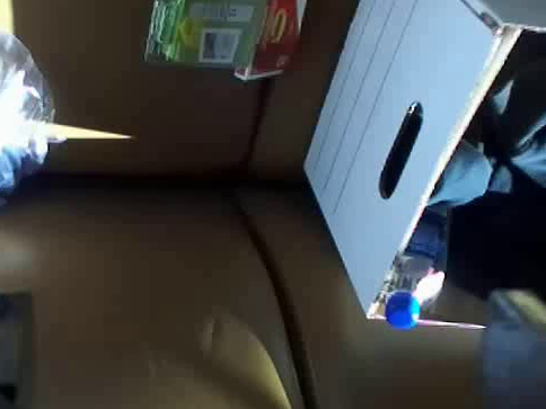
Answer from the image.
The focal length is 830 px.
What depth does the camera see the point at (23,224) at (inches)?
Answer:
approximately 35.0 in
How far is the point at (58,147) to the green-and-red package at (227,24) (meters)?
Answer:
approximately 0.241 m
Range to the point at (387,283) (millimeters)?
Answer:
approximately 925 mm
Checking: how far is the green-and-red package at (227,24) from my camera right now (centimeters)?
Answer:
approximately 92.5 cm
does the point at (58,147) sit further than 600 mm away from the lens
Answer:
yes
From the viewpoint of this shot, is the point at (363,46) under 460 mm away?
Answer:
no
